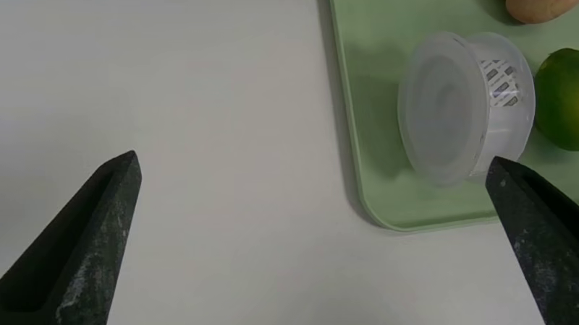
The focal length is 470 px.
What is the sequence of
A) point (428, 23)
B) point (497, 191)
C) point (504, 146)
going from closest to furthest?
1. point (497, 191)
2. point (504, 146)
3. point (428, 23)

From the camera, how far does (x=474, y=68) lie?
0.283m

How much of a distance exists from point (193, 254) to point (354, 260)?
118mm

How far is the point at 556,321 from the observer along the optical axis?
9.5 cm

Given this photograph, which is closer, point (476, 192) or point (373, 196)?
point (373, 196)

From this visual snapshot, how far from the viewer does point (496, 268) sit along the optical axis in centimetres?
37.5

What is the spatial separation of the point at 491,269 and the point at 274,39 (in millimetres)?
251

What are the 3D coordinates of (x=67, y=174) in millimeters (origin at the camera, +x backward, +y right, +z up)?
(-302, -146, -8)

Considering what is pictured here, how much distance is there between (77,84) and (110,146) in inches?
1.90

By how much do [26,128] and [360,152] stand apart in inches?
9.26

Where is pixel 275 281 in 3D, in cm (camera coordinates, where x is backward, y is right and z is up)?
(-32.5, -1.0, -8.4)

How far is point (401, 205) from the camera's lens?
361 millimetres

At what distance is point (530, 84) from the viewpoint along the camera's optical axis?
0.955 feet

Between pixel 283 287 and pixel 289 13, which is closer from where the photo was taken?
pixel 283 287

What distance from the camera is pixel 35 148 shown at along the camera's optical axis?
30.0cm

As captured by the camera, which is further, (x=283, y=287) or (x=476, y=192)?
(x=476, y=192)

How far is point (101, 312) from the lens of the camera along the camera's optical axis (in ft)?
0.307

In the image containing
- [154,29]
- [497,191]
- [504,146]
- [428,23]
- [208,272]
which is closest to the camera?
[497,191]

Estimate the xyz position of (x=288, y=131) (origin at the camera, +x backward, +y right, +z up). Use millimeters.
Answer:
(-351, -1, 23)

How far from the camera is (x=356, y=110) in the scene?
0.367 m

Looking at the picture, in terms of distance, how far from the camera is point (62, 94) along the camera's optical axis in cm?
31.2

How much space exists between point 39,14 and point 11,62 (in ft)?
0.128

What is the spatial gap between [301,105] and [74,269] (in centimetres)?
28.8
